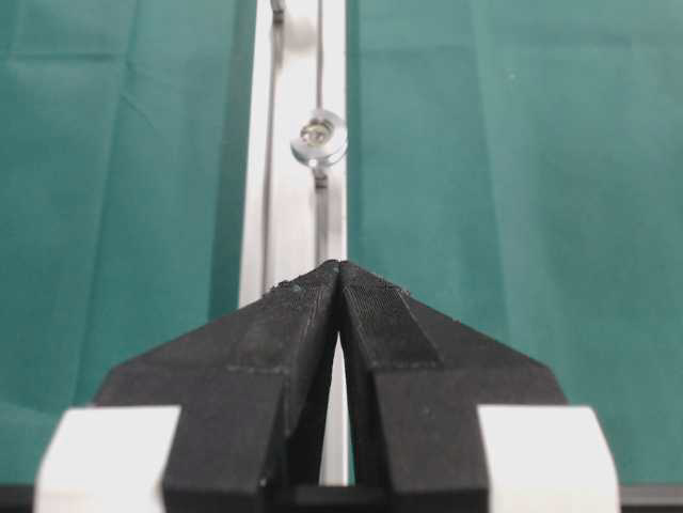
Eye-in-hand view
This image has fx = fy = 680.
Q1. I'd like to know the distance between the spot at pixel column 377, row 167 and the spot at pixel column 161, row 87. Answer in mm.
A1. 183 millimetres

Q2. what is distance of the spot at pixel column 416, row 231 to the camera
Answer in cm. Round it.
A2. 46 centimetres

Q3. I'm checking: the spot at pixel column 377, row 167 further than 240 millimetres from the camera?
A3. yes

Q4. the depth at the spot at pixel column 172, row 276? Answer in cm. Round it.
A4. 46 centimetres

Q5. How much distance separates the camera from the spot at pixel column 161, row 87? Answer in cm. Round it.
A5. 53 centimetres

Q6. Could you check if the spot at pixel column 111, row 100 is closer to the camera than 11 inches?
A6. no

